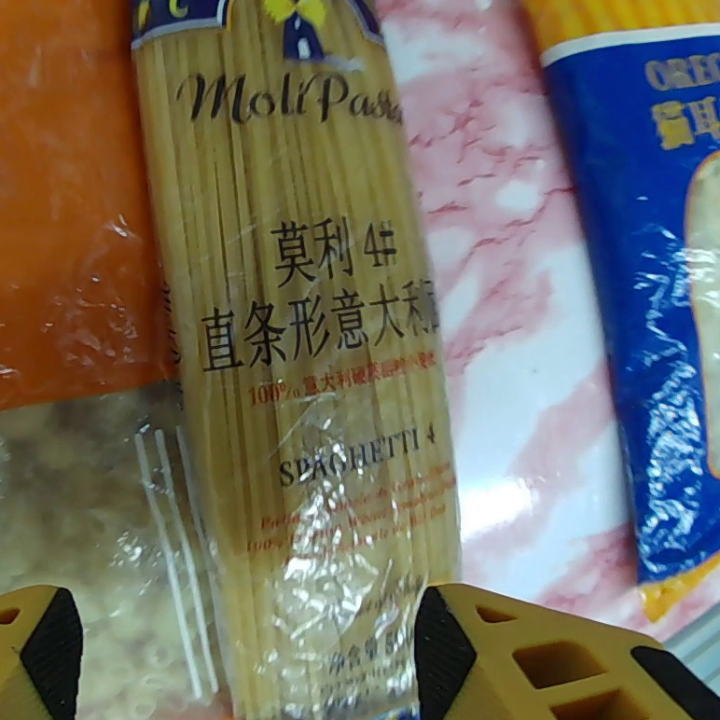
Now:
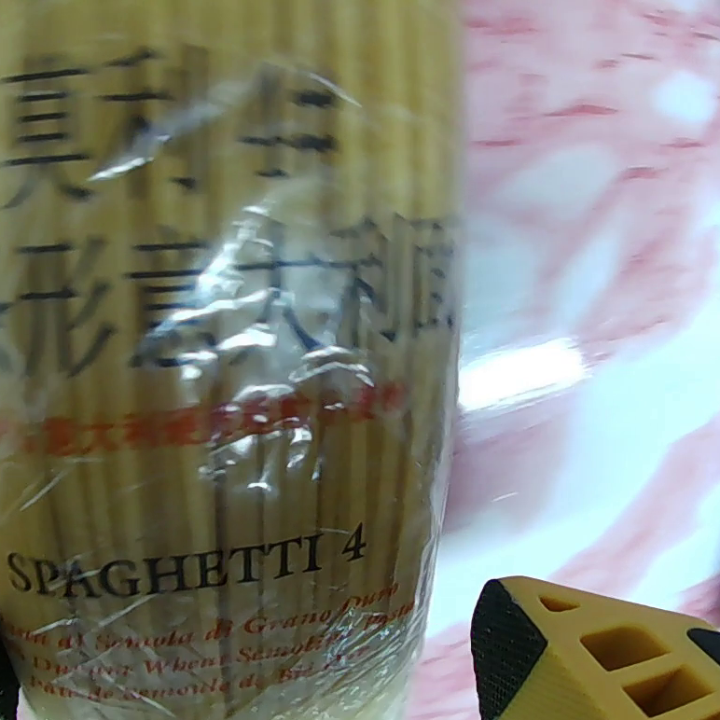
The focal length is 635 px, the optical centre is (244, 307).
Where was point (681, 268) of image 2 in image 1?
[525, 295]
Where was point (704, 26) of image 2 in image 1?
[530, 152]
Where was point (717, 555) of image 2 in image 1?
[607, 503]
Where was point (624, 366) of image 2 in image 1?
[494, 356]
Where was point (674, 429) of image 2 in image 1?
[542, 401]
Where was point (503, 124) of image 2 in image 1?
hidden
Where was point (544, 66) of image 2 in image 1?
[426, 187]
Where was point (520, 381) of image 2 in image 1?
hidden
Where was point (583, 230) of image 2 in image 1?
[455, 275]
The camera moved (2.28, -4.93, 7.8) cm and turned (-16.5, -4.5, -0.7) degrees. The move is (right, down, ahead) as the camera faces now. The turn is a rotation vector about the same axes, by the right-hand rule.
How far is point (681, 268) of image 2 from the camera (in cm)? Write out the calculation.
Same point in image 1: (525, 295)
Lens distortion: too large to triangulate
Depth by eye ≈ 10.1 cm
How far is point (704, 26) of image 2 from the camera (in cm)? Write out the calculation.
Same point in image 1: (530, 152)
Lens distortion: too large to triangulate
Depth by eye ≈ 8.9 cm
